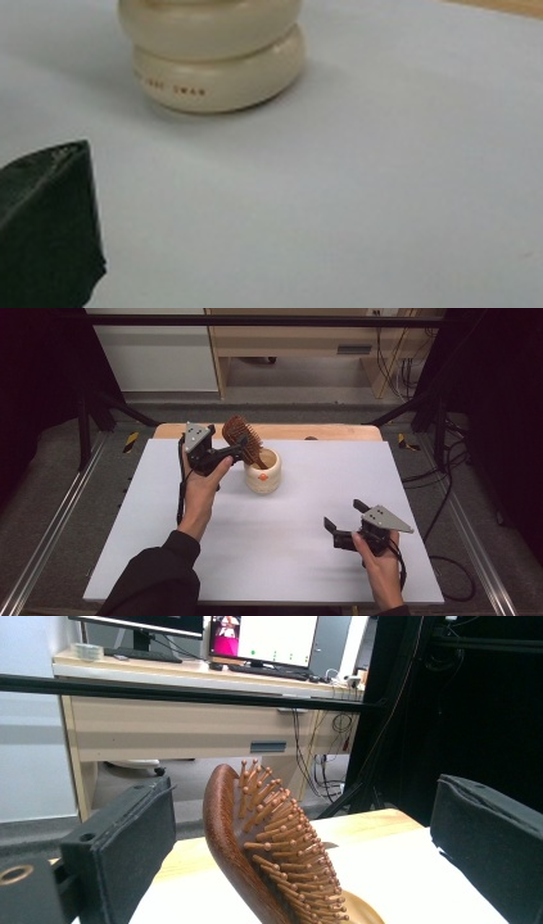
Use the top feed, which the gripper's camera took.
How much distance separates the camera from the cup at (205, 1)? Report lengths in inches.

I'd say 10.8 in.

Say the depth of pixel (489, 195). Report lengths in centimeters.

About 24.4 cm from the camera.

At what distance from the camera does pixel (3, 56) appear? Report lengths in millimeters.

The camera is 404 mm from pixel (3, 56).

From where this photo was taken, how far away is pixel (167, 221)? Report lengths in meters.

It's about 0.251 m away.

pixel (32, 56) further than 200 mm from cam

Yes

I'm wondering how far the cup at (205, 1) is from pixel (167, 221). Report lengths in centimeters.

My estimate is 10.7 cm.

